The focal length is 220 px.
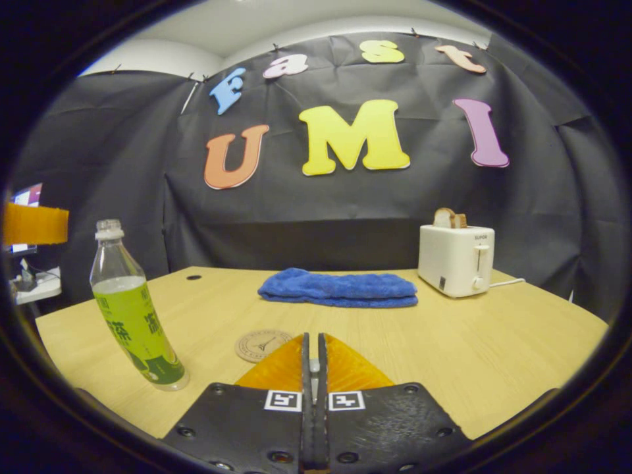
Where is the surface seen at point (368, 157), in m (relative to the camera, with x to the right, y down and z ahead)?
(0.164, -0.285, 0.606)

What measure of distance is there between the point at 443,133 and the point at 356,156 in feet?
1.02

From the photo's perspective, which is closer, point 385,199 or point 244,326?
point 244,326

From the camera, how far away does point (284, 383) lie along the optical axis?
0.254 feet

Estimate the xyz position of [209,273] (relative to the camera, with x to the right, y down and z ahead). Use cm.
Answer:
(-39.1, 14.9, 69.0)

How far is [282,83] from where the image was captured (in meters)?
0.69

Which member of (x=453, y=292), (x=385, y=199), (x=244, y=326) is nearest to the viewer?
(x=244, y=326)

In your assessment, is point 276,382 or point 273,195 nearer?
point 276,382

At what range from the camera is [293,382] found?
78 millimetres

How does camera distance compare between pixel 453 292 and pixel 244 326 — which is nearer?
pixel 244 326

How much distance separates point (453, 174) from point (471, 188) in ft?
0.25

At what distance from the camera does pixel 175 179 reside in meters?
0.80

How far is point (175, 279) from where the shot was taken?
0.61 metres

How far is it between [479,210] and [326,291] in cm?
53.5

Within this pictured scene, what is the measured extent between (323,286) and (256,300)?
15.7 centimetres

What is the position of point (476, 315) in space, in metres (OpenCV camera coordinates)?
(0.286, 0.156, 0.267)

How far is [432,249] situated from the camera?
456mm

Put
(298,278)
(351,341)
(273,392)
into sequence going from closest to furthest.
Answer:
1. (273,392)
2. (351,341)
3. (298,278)

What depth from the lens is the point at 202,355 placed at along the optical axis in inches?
8.62

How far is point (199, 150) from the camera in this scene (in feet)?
2.58

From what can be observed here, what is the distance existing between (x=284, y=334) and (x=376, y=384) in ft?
0.82

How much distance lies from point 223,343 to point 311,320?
160 mm

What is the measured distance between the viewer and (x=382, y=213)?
0.60 meters
